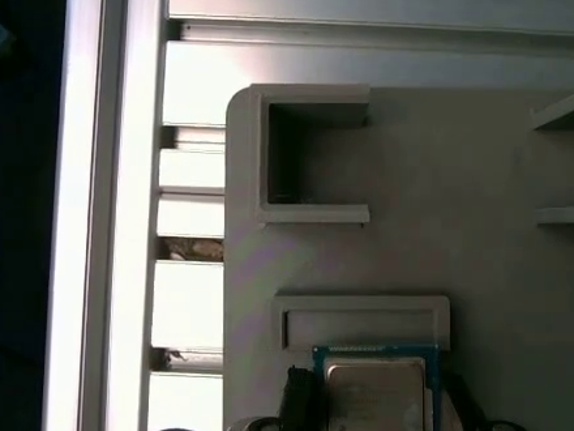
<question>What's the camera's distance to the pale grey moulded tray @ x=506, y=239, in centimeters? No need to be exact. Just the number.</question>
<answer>17</answer>
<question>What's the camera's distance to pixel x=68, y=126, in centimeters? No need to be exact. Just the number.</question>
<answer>19</answer>
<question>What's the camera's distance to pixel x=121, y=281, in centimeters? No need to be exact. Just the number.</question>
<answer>19</answer>
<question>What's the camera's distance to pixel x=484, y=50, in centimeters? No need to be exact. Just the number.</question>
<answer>18</answer>
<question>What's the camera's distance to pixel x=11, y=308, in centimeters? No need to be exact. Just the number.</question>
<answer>105</answer>
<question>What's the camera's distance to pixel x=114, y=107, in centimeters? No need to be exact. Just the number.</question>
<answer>19</answer>
